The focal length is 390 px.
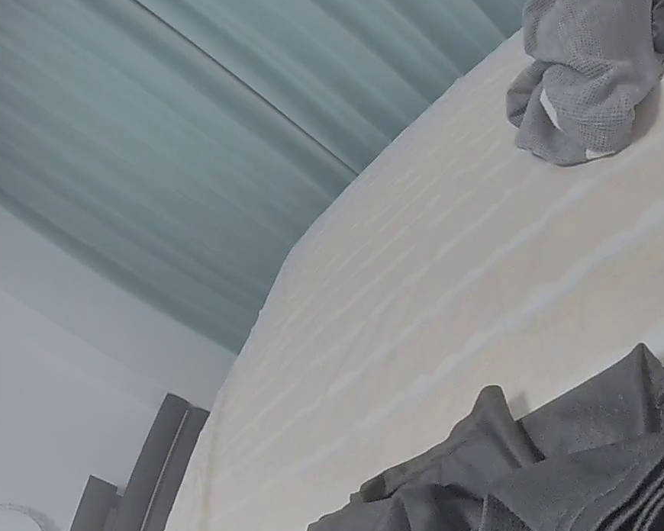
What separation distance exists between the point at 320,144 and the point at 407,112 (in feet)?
1.246

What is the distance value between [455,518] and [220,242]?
2127 mm

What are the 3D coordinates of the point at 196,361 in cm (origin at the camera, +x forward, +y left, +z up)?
(262.1, 90.6, -57.9)

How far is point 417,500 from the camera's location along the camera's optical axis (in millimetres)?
167

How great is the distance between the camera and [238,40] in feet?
4.991

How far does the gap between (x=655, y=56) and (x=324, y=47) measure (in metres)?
1.362

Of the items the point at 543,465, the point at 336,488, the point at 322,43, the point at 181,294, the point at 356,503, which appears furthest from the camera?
the point at 181,294

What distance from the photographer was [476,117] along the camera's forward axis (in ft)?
2.079

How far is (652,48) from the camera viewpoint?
26.4 cm

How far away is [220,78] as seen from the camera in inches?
64.22

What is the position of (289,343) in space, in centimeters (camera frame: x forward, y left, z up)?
(71.3, 7.7, -13.4)

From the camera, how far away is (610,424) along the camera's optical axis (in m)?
0.119

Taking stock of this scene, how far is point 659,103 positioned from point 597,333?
8.54 inches

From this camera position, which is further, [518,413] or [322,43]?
[322,43]

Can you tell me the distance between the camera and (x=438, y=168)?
0.606 m

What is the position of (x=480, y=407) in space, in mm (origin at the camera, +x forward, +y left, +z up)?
(185, -74, -72)

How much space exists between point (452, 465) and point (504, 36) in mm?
1459

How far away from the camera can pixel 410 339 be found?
0.334 m

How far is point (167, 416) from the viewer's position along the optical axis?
7.722 ft

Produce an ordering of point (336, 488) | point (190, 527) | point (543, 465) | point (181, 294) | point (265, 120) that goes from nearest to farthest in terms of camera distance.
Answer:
1. point (543, 465)
2. point (336, 488)
3. point (190, 527)
4. point (265, 120)
5. point (181, 294)

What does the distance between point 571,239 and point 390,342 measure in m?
0.192

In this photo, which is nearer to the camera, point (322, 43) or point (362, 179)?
point (362, 179)

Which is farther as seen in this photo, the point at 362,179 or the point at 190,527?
the point at 362,179
